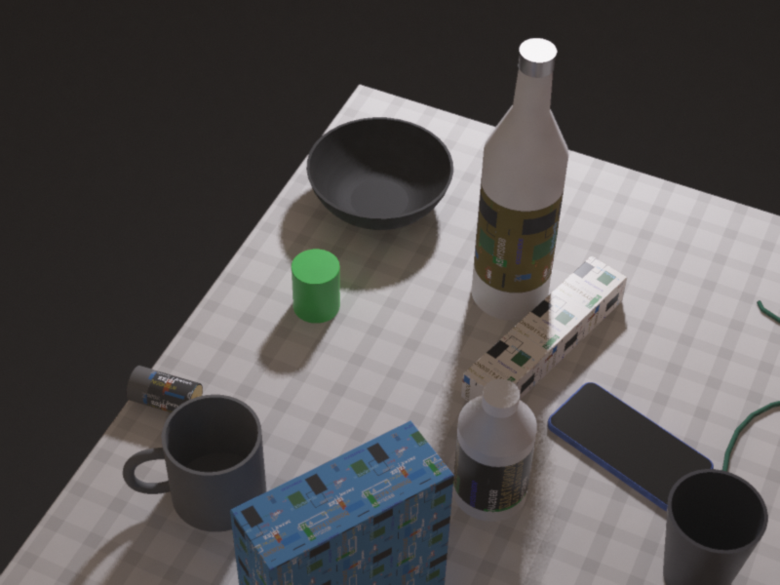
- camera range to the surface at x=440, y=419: 1.33 m
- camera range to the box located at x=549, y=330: 1.35 m
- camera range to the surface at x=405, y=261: 1.46 m
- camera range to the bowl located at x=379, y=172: 1.53 m
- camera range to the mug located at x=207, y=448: 1.28 m
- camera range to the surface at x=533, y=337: 1.35 m
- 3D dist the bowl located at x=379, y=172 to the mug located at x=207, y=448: 0.39 m
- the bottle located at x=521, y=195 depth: 1.28 m
